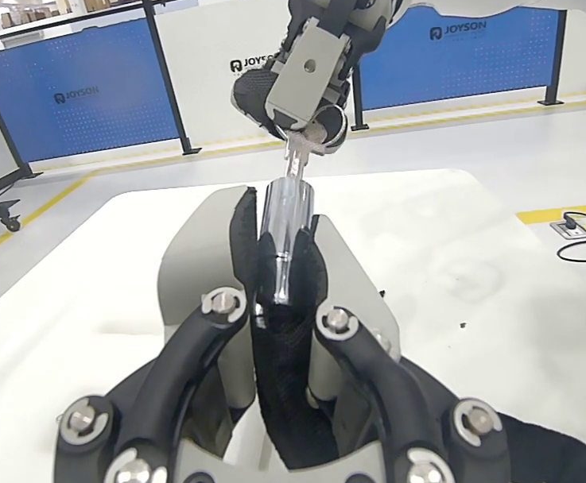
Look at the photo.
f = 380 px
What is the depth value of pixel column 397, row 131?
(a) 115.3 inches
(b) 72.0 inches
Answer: a
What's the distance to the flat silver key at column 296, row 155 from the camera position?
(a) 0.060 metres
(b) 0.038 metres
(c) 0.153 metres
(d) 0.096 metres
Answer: c
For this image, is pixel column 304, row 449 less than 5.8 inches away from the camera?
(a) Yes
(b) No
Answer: a
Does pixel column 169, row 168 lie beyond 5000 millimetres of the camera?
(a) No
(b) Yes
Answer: a
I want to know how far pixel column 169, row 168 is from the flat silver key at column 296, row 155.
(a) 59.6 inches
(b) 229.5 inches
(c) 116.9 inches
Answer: c
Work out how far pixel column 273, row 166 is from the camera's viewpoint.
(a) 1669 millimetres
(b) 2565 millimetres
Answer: b
